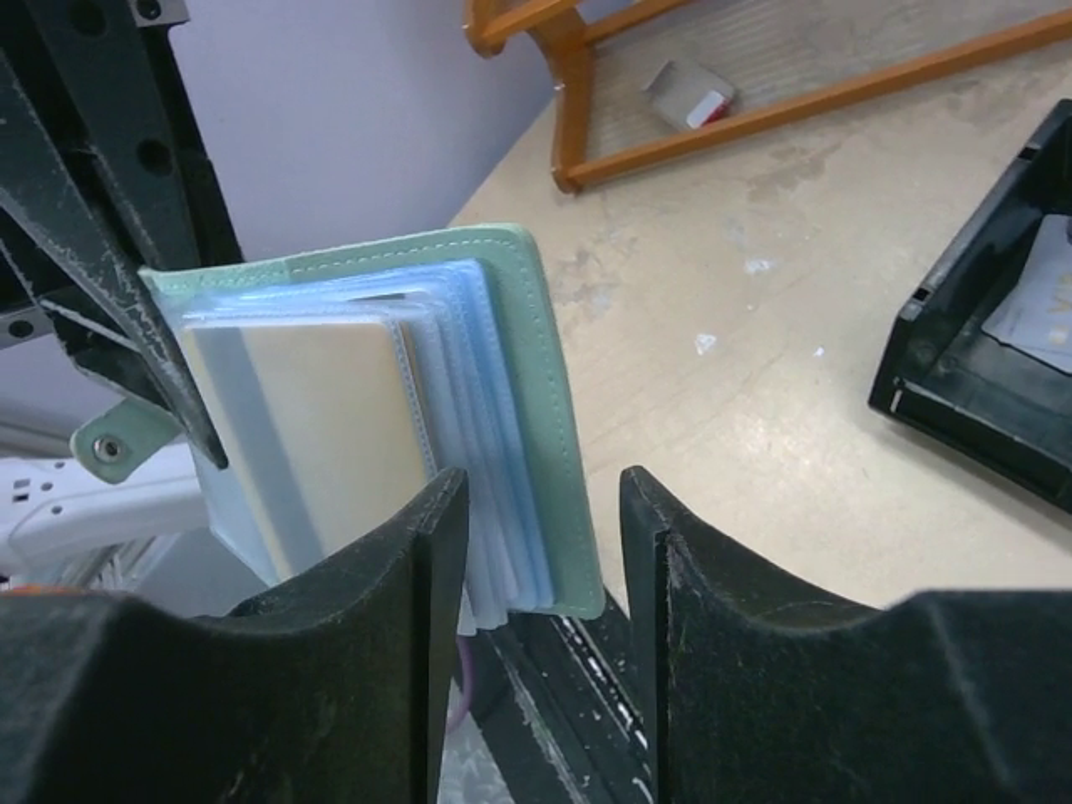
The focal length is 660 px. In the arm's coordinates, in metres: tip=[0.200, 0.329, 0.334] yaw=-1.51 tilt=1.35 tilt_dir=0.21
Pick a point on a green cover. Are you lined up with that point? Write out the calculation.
Green cover: pixel (508, 252)
Going straight down, the gripper lands at: (549, 484)
Offset right in the image ~ 0.013 m, after correcting for the viewing angle (in raw pixels, the point is left of the landing spot)
Offset up in the image ~ 0.038 m
Image right, in the arm's axes = (cos(yaw), sin(yaw)) = (cos(-1.51), sin(-1.51)) = (0.061, -0.998)
Image up, in the arm's axes = (-sin(yaw), cos(yaw)) = (0.998, 0.061)
Move = offset right * image right + offset up * image up = 0.013 * (0.061, -0.998) + 0.038 * (0.998, 0.061) = (0.039, -0.011) m
Goal = tip + move = (0.200, 0.329) + (0.039, -0.011) = (0.239, 0.318) m
Distance to move = sqrt(0.039**2 + (-0.011)**2) = 0.041 m
Lined up (within 0.02 m)? 0.041 >= 0.02, so no
